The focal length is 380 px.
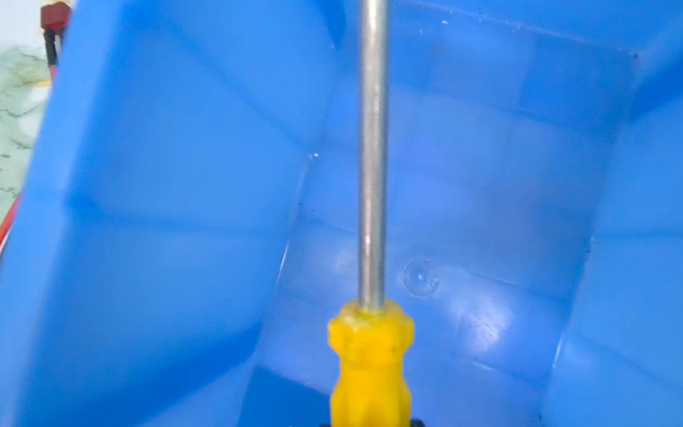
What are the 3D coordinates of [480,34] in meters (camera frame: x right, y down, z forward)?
(0.062, -0.074, 0.173)

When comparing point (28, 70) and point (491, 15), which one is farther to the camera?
point (28, 70)

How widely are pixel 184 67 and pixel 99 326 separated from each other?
0.056m

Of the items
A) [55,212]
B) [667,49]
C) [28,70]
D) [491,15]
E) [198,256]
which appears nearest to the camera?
[55,212]

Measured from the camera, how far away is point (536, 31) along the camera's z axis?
0.555ft

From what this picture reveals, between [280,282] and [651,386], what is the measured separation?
136mm

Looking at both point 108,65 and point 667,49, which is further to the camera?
point 667,49

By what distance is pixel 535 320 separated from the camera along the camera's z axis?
158mm

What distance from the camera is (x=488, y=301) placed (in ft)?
0.530

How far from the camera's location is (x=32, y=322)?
0.066 meters

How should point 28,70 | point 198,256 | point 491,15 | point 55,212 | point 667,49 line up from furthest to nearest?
point 28,70 → point 491,15 → point 667,49 → point 198,256 → point 55,212

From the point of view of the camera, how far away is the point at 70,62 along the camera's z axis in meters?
0.069

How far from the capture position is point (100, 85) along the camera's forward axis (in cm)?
6.8

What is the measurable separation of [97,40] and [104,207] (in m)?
0.028

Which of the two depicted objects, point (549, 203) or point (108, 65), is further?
point (549, 203)

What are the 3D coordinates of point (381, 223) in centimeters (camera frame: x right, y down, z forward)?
(0.8, 0.2, 7.2)

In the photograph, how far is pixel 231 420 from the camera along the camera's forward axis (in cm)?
16.5

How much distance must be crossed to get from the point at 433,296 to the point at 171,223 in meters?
0.114

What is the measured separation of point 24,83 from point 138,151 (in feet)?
0.613

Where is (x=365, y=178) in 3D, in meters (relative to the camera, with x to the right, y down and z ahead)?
(0.005, -0.006, 0.071)

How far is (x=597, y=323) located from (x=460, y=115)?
96 mm

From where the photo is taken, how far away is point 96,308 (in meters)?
0.077

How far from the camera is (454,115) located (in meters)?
0.171
